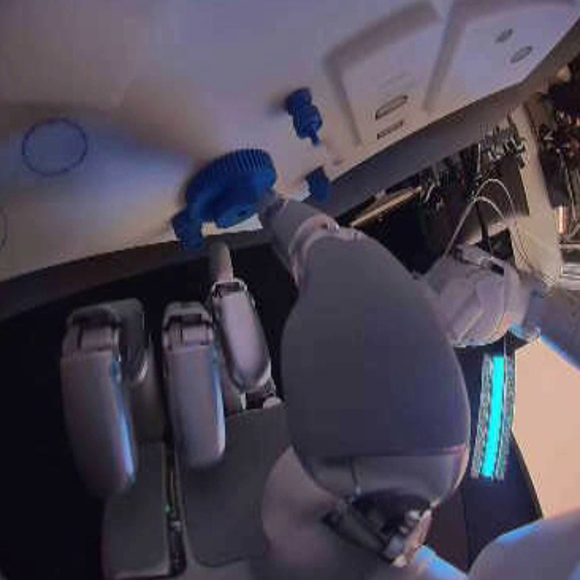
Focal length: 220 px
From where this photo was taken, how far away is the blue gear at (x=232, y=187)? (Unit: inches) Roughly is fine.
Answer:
Somewhere near 5 in.
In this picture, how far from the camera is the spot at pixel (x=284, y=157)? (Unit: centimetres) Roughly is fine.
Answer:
Estimated at 14 cm.
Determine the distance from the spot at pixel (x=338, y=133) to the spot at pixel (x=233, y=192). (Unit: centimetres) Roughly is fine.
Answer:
About 9 cm apart.
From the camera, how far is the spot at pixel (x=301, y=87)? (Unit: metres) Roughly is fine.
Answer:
0.08 m from the camera.
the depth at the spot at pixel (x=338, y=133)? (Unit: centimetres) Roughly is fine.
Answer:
Maybe 14 cm.
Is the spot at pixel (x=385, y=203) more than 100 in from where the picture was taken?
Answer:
no
